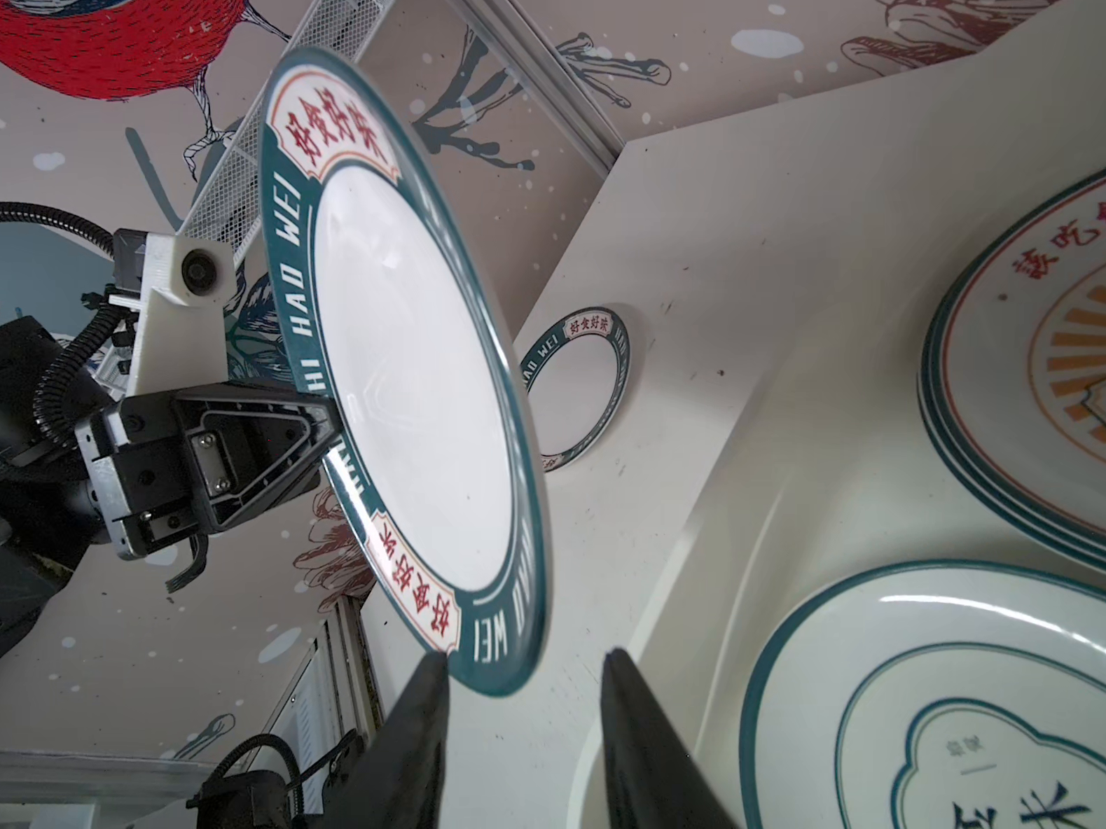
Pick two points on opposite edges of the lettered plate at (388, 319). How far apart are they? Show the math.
Physical size ≈ 15.9 cm
Edge pixels: (292, 52), (517, 688)
Size in pixels = √((517 − 292)² + (688 − 52)²) = 675 px
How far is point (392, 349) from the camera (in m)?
0.16
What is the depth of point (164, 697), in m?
0.63
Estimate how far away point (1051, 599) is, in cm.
18.2
